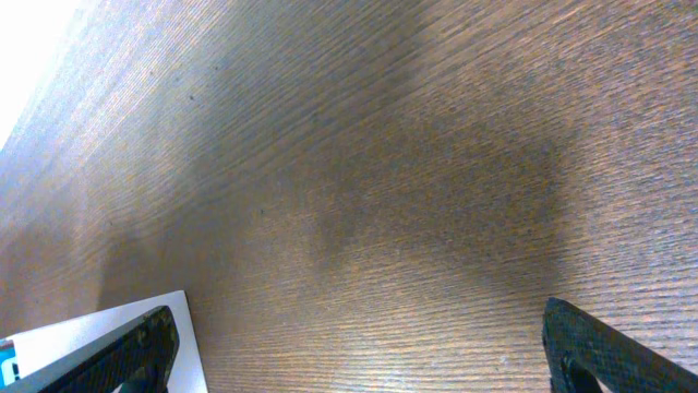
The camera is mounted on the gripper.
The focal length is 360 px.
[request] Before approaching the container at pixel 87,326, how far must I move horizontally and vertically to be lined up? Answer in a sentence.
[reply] The gripper is lined up with the container at pixel 87,326 once it moves 152 millimeters to the left and 85 millimeters down.
